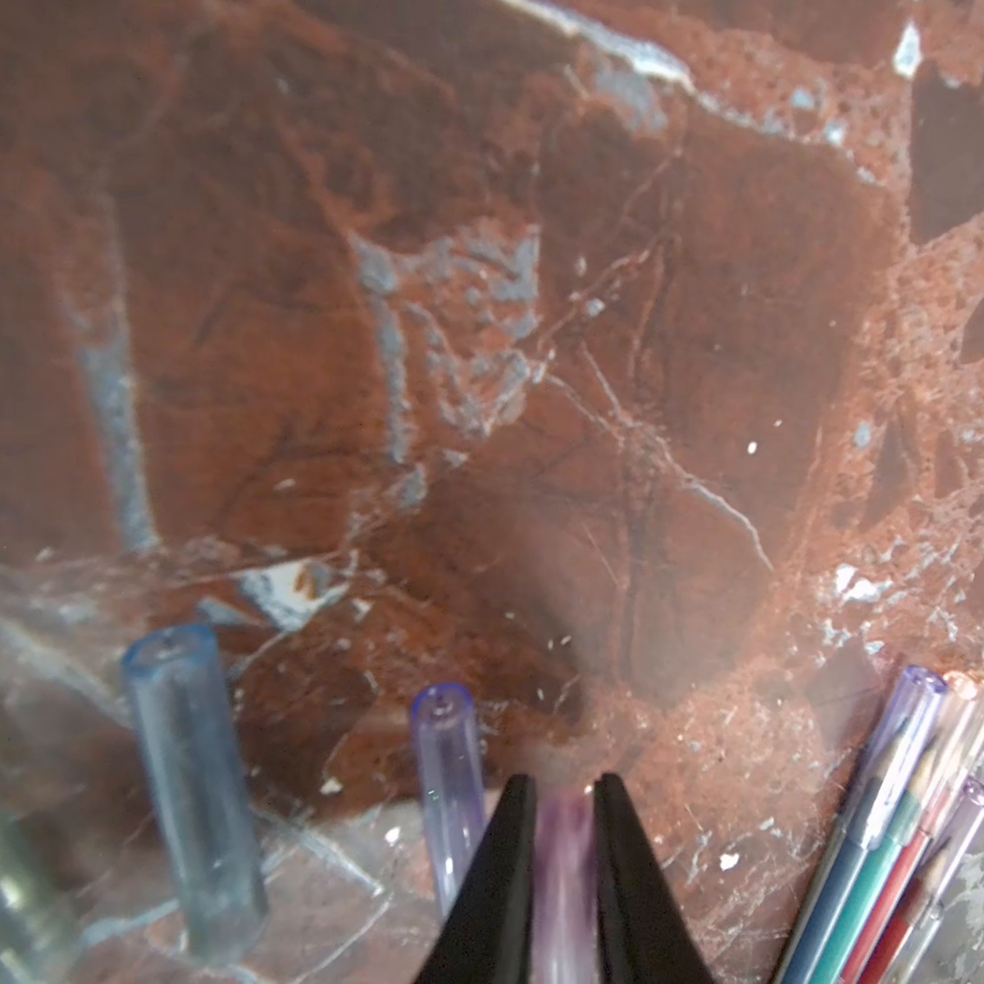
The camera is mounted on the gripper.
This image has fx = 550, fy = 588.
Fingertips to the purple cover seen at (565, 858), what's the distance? About 0.016 m.
